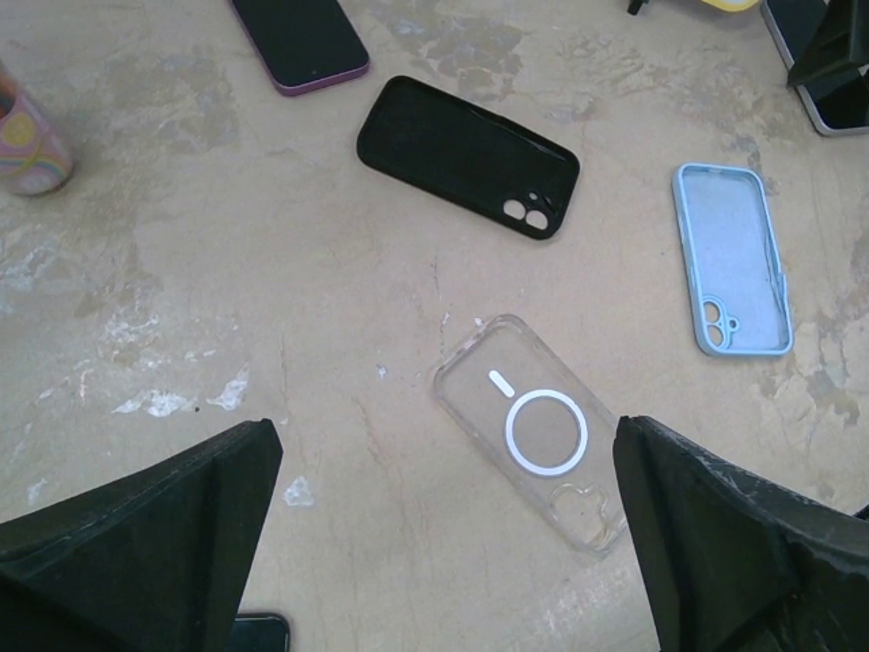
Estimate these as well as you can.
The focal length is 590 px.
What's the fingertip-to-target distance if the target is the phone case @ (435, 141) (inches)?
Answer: 12.0 inches
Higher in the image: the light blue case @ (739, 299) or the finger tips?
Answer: the light blue case @ (739, 299)
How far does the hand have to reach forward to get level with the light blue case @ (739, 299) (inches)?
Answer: 8.9 inches
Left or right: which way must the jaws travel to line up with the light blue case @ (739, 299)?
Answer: right
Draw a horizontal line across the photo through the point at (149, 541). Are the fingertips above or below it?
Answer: above
